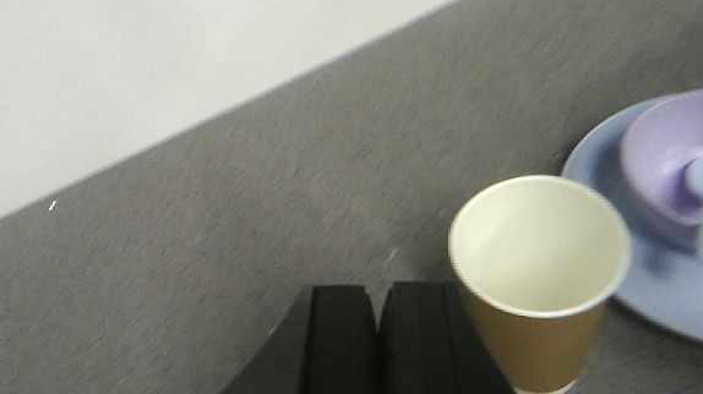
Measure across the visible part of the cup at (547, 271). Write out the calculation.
True size ~ 10.5 cm
Opposite edges: (501, 183), (589, 350)
Size in the image = sqrt((589 - 501)**2 + (350 - 183)**2) = 189 px
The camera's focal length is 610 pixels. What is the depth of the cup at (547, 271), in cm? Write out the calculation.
Depth = focal length * true size / size in the image = 610 * 10.5 / 189 = 33.9 cm
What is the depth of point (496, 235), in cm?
36.7
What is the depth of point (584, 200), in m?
0.339
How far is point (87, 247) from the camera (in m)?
0.552
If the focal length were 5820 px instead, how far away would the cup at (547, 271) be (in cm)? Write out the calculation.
Depth = focal length * true size / size in the image = 5820 * 10.5 / 189 = 323.3 cm
